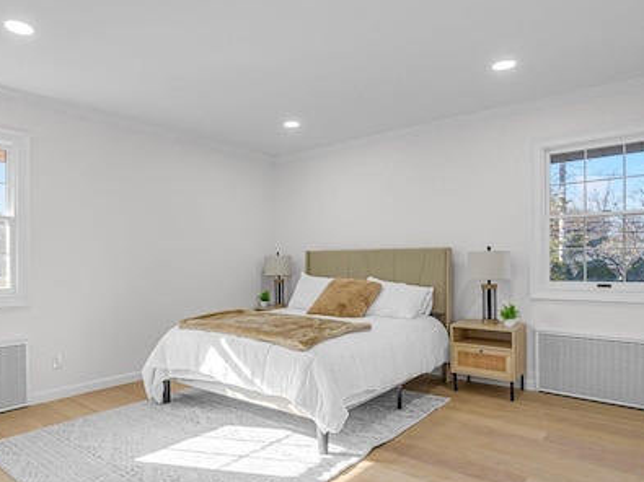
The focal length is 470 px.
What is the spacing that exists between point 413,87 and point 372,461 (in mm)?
2862

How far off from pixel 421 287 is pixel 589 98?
2147 millimetres

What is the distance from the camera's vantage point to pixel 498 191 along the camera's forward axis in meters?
4.70

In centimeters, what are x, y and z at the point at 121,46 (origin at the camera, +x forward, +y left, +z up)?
(304, 132, 127)

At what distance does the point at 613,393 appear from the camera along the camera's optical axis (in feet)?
13.2

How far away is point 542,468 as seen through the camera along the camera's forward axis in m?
2.81

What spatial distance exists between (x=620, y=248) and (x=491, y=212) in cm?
106

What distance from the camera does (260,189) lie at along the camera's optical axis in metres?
6.09

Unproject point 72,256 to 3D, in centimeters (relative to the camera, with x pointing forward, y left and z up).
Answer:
(405, 226, -14)

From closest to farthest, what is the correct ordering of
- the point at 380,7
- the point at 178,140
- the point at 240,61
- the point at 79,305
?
the point at 380,7
the point at 240,61
the point at 79,305
the point at 178,140

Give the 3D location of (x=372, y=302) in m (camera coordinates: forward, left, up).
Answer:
(4.71, -0.48, -0.61)

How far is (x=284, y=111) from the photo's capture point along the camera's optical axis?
14.7 feet

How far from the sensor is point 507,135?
4660mm

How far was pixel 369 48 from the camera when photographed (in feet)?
10.6

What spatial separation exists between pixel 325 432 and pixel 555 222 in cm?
296

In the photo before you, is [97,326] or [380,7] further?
[97,326]

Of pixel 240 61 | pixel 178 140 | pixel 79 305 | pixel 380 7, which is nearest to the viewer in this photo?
pixel 380 7

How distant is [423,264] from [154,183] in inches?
114

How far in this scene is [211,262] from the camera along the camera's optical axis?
212 inches

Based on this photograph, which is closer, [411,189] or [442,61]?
[442,61]

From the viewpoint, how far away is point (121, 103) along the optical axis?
13.4 ft

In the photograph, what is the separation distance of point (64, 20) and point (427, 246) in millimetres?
3776

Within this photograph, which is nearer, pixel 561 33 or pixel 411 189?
pixel 561 33
